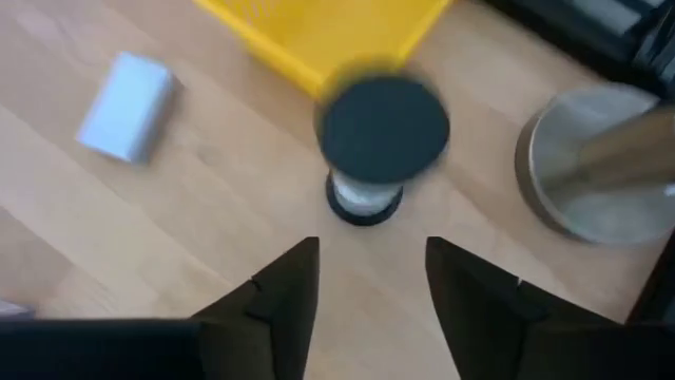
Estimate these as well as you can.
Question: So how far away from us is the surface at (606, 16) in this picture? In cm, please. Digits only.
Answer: 22.4

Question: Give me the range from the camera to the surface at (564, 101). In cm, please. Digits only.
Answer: 21.4

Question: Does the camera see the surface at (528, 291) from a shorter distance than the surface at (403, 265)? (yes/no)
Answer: Yes.

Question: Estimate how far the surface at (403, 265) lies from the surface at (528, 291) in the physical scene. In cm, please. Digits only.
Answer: 14.1

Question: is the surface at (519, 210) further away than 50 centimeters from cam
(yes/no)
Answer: No.

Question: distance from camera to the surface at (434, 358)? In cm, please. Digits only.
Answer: 19.9

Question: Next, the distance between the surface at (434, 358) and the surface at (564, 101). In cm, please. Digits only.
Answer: 17.4

